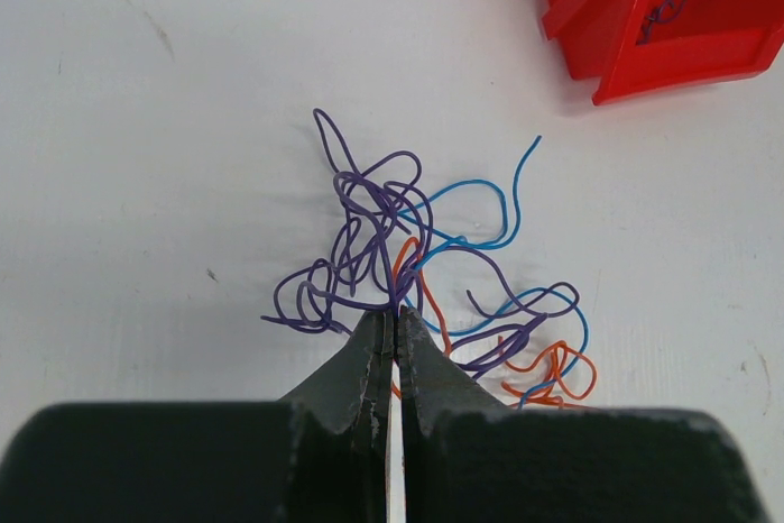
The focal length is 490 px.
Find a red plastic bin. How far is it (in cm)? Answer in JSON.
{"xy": [715, 43], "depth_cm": 25.5}
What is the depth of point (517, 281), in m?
0.26
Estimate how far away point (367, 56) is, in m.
0.26
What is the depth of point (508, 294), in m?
0.26
